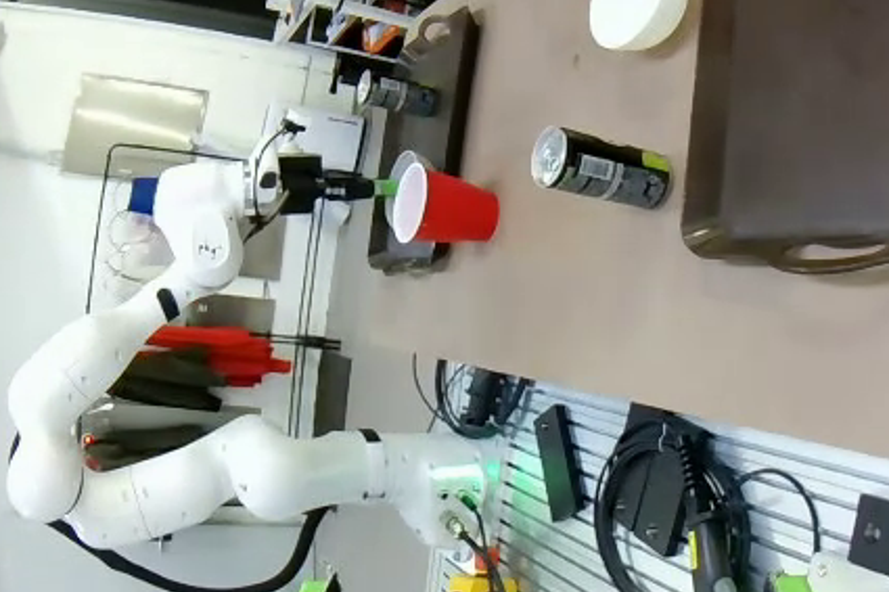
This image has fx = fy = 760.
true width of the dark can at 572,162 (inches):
1.9
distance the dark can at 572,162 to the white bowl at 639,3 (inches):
6.9
